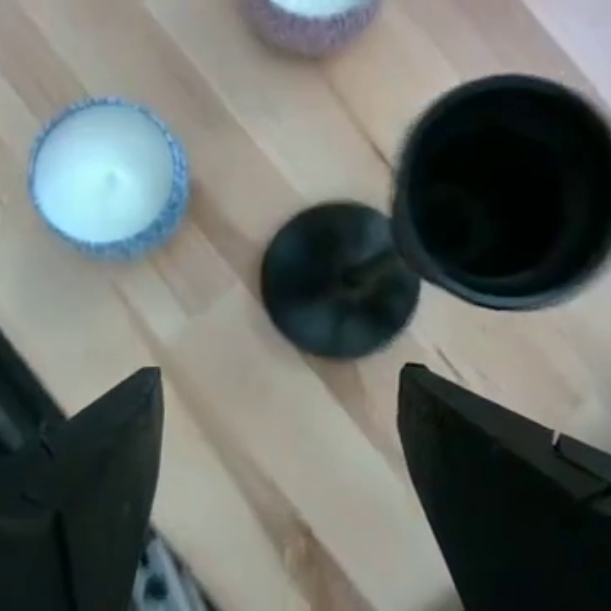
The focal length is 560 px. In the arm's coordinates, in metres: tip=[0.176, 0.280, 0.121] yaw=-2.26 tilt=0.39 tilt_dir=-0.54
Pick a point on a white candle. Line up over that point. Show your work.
White candle: pixel (107, 175)
Where the gripper would land: (283, 354)
Offset right in the image ≈ -0.068 m
Offset up in the image ≈ 0.071 m
Image right, in the arm's axes = (cos(yaw), sin(yaw)) = (cos(-2.26), sin(-2.26)) = (-0.636, -0.772)
Image up, in the arm's axes = (-sin(yaw), cos(yaw)) = (0.772, -0.636)
Move = offset right * image right + offset up * image up = -0.068 * (-0.636, -0.772) + 0.071 * (0.772, -0.636) = (0.098, 0.007) m
Goal = tip + move = (0.176, 0.280) + (0.098, 0.007) = (0.274, 0.287) m
Distance to move = sqrt(0.098^2 + 0.007^2) = 0.098 m
Already lined up (within 0.02 m)? 0.098 >= 0.02, so no
